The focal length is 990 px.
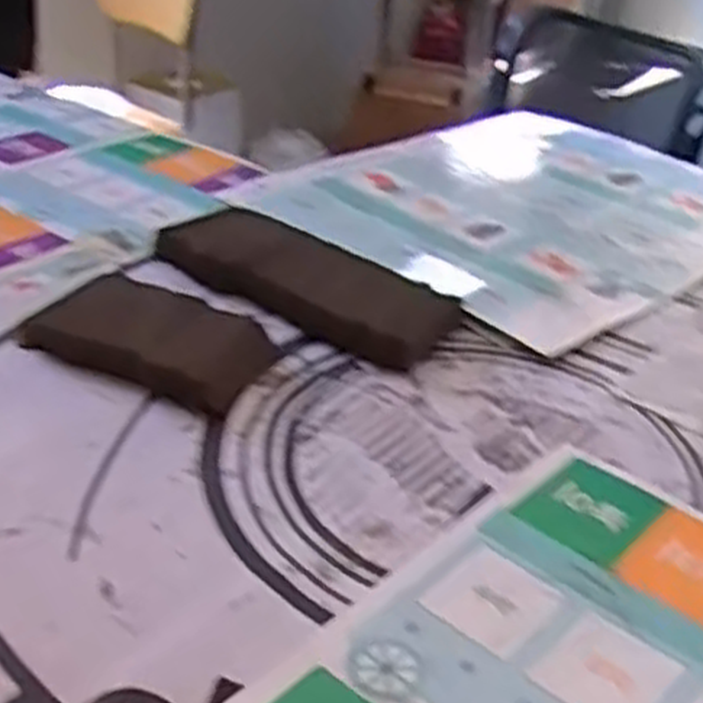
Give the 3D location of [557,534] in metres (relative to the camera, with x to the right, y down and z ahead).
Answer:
(0.123, 0.110, 0.587)

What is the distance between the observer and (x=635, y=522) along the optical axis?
60.9 centimetres

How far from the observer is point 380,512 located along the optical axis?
605 mm

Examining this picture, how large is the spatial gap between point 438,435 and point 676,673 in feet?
0.756

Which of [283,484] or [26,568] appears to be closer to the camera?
[26,568]

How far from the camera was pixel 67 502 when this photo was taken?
587 millimetres

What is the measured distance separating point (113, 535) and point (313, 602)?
0.409ft

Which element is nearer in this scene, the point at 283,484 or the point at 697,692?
the point at 697,692

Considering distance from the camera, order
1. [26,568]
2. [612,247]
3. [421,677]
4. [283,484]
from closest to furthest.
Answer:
[421,677]
[26,568]
[283,484]
[612,247]

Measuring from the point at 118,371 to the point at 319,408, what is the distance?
0.144 meters

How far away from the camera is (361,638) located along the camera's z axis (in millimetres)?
500

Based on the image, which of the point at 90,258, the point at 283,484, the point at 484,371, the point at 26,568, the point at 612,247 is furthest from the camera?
the point at 612,247

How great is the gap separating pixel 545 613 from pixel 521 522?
7.4cm

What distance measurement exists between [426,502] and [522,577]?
0.086 metres

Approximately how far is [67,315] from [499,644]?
41.6 centimetres

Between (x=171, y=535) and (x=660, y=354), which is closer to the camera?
(x=171, y=535)

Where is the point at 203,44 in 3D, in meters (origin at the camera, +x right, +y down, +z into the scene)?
(-0.332, -0.689, 2.268)

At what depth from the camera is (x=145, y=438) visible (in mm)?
647

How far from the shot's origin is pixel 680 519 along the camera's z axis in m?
0.614

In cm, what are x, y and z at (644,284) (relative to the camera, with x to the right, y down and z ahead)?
(26.4, -6.0, 89.4)

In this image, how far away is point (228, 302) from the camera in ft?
2.547

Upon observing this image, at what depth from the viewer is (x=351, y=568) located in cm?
55.5

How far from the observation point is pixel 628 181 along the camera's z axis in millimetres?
1121
